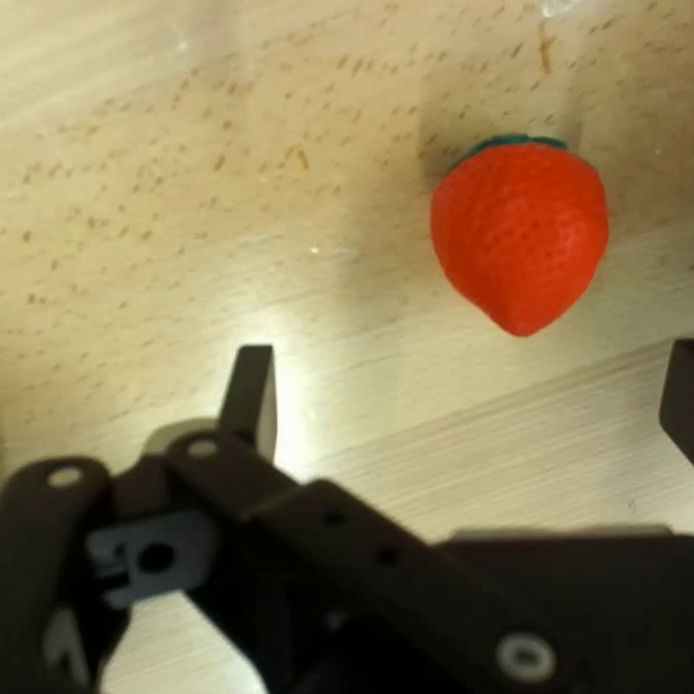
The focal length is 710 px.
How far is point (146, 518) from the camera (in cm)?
10.0
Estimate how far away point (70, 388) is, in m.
0.21
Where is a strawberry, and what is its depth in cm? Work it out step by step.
Pixel: (520, 230)
Edges: (462, 296), (579, 156)
Size in the image = √((579 − 462)² + (296 − 156)²) = 182 px
Real size ≈ 4.3 cm
Distance from the camera = focal length × real size / size in the image = 710 × 4.3 / 182 = 16.8 cm
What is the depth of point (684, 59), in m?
0.19
